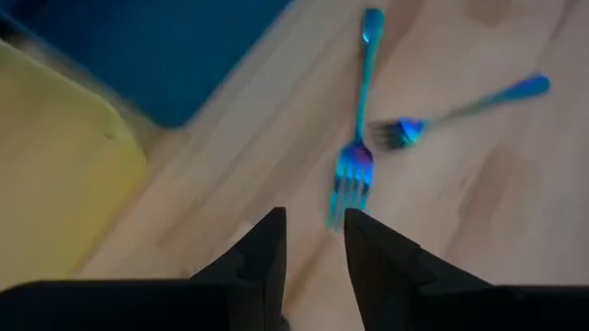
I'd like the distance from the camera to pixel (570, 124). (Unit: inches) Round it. 11 in.
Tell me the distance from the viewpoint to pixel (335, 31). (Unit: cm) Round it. 28 cm.
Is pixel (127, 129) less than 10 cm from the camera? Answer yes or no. No.
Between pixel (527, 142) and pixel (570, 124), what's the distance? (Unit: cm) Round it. 5 cm.
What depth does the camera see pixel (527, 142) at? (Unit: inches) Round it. 10 in.
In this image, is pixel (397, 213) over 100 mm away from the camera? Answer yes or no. Yes.
